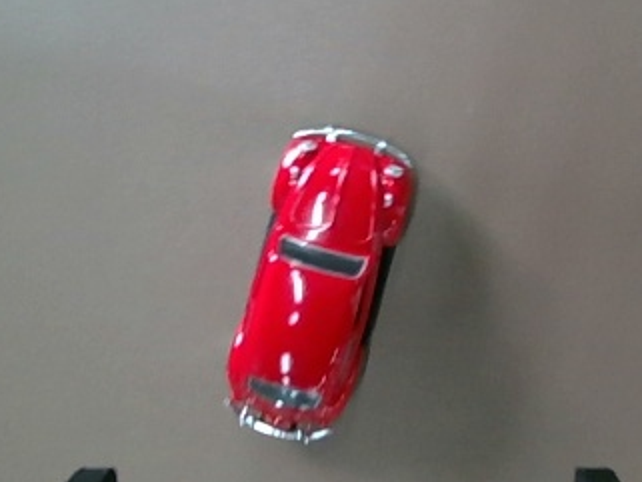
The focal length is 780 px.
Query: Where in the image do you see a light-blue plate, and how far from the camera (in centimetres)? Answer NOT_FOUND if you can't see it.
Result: NOT_FOUND
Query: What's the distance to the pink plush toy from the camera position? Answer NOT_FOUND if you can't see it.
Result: NOT_FOUND
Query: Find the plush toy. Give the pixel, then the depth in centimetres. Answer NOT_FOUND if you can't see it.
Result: NOT_FOUND
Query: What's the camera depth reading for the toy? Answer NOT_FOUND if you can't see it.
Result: 25.6 cm
